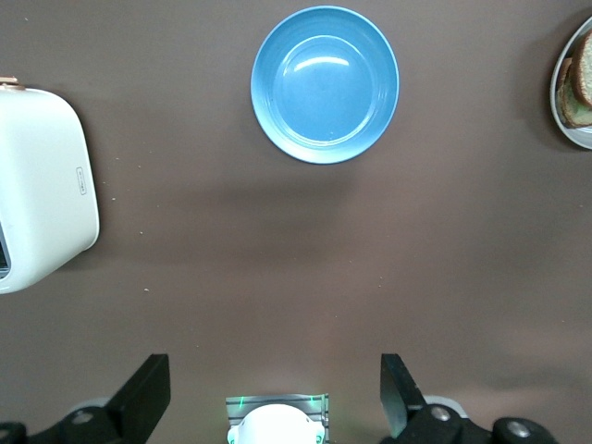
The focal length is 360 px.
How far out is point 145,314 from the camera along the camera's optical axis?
1.993ft

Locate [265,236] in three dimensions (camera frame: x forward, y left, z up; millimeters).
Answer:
(569, 53, -16)

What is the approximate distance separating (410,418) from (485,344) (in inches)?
25.39

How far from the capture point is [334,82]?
0.491 m

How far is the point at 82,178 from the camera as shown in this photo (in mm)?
487

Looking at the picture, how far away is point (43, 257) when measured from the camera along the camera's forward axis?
0.416 meters

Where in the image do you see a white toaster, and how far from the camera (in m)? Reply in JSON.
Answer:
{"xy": [41, 190], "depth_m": 0.407}

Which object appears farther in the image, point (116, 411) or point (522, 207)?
point (522, 207)

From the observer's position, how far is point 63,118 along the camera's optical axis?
45.6cm

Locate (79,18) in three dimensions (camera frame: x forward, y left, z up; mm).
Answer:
(460, 285, 268)

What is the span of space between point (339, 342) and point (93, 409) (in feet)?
1.873

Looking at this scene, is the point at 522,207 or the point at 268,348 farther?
the point at 268,348

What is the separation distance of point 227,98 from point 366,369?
0.526m

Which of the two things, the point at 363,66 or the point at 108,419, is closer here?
the point at 108,419

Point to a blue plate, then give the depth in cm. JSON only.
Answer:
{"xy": [325, 83], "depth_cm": 49.1}

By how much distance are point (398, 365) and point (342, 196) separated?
0.428 m

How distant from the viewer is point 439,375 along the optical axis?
2.211ft

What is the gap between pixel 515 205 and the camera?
56.7cm

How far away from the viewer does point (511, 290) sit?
24.35 inches

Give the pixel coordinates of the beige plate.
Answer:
[581, 137]

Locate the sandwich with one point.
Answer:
(583, 83)
